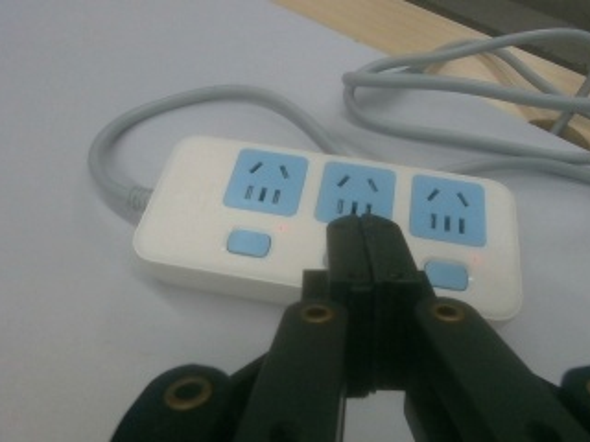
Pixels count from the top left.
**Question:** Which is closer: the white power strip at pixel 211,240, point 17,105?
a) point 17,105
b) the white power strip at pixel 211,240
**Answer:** b

